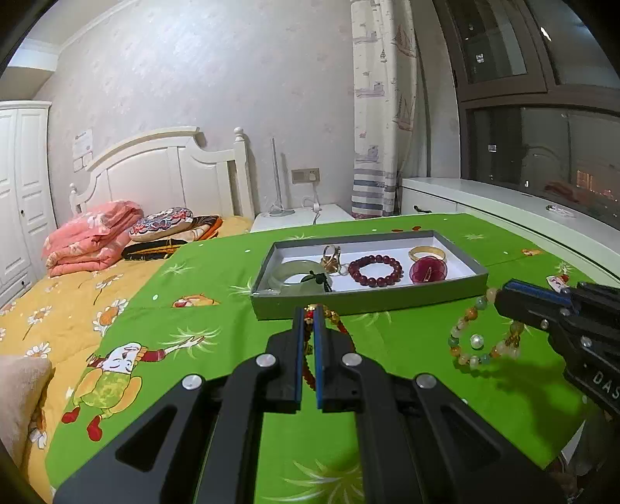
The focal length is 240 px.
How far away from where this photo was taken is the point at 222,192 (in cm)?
138.9

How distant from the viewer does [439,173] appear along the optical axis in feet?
3.418

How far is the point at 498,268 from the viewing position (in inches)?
11.81

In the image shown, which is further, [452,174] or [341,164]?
[341,164]

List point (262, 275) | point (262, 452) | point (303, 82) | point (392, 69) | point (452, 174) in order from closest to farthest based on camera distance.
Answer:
point (262, 452) → point (262, 275) → point (392, 69) → point (452, 174) → point (303, 82)

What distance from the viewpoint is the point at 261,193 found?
1461 mm

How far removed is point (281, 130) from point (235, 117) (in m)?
0.310

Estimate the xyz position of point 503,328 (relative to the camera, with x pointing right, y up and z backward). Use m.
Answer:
(0.215, -0.081, -0.189)

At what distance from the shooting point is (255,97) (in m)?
1.224

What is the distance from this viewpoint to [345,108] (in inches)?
51.71

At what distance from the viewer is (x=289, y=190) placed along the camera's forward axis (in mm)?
1479

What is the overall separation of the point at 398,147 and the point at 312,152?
0.629m

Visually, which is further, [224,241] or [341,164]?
[341,164]

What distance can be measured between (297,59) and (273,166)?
75.5 centimetres

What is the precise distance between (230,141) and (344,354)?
1.518 metres

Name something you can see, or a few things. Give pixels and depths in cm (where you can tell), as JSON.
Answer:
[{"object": "white nightstand", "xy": [306, 217], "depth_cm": 126.5}, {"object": "grey tray", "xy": [368, 301], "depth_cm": 24.9}, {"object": "jade bangle", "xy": [293, 270]}, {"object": "folded pink quilt", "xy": [93, 237]}, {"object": "dark red bead bracelet", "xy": [397, 268]}, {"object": "window sill", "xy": [504, 194]}]

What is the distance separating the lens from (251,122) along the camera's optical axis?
50.59 inches

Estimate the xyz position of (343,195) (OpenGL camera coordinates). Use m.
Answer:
(0.226, 0.389, -1.534)
